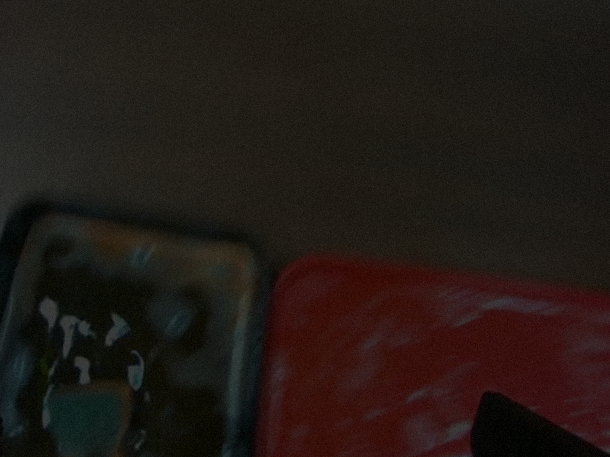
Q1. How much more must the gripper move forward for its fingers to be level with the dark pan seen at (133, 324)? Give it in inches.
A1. 9

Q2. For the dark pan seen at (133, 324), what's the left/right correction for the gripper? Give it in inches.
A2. left by 3

